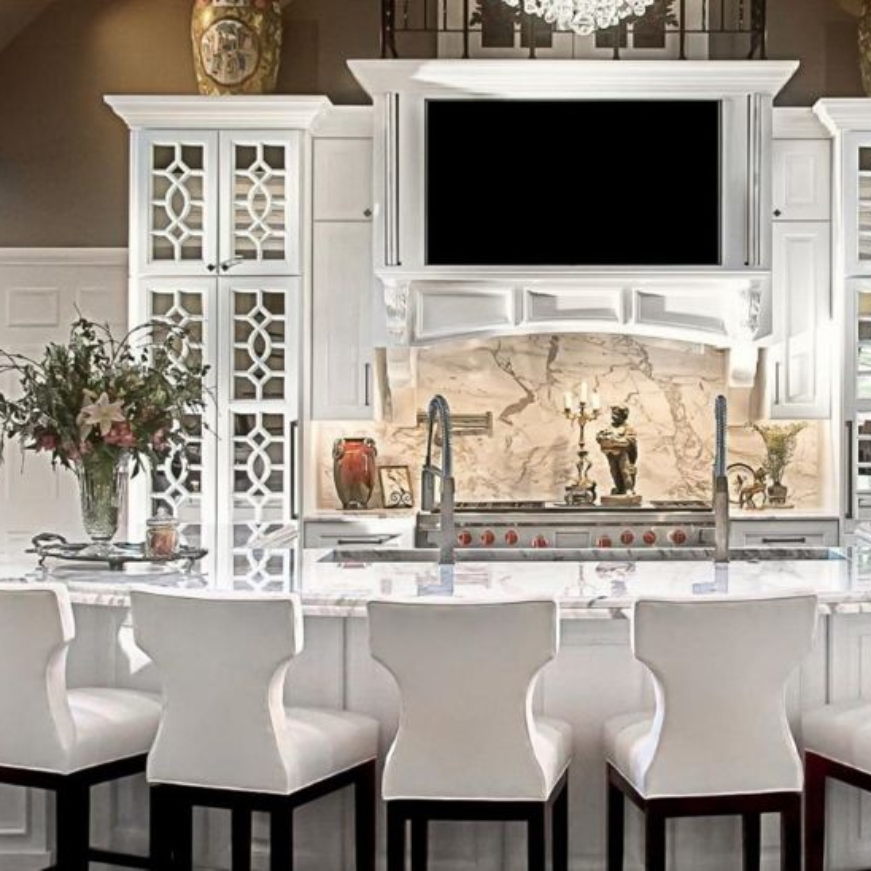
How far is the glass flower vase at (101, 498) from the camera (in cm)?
409.0
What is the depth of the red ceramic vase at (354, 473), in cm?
643.8
